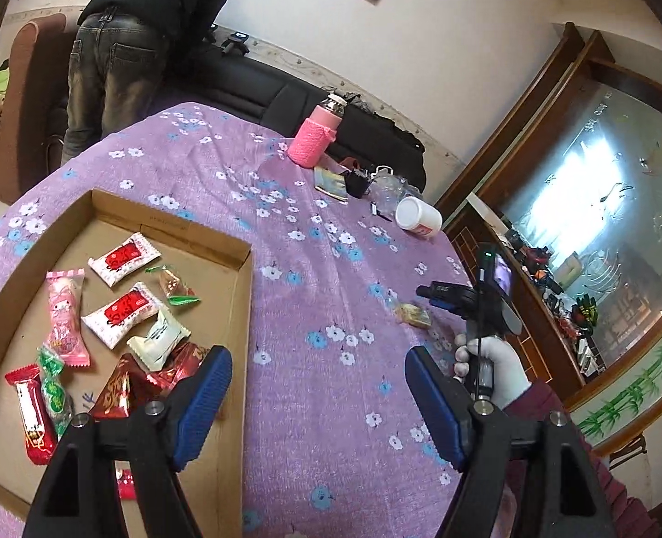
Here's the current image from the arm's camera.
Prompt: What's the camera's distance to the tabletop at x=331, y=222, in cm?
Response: 49.6 cm

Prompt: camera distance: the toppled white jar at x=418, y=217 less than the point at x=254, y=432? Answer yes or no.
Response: no

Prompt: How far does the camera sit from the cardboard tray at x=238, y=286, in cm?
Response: 28.6 cm

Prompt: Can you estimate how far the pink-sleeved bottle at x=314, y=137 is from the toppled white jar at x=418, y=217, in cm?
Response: 30.7 cm

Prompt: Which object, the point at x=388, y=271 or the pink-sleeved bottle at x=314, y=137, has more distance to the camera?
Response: the pink-sleeved bottle at x=314, y=137

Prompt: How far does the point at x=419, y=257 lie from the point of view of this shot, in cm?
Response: 63.8 cm

